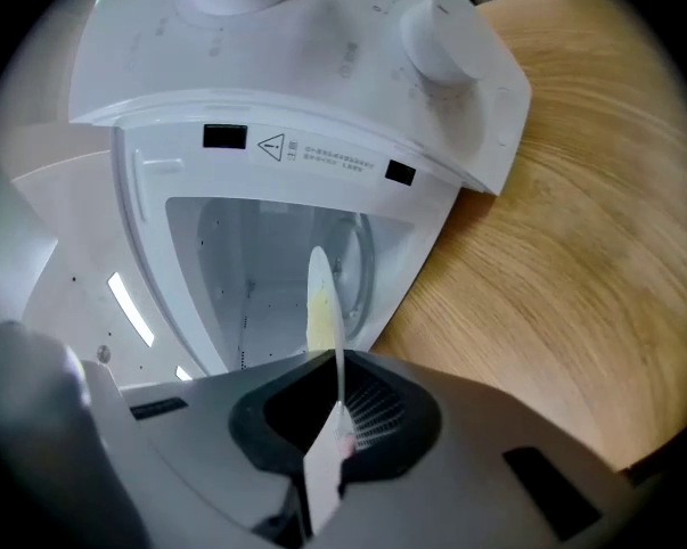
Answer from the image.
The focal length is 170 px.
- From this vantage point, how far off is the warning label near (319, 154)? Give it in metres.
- around 0.079 metres
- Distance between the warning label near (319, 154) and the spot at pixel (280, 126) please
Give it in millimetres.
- around 24 millimetres
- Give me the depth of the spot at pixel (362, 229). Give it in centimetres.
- around 20.2 centimetres
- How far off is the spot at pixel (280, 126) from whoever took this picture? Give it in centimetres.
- around 6.4 centimetres
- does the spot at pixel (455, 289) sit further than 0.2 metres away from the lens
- no
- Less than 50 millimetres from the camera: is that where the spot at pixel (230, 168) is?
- no
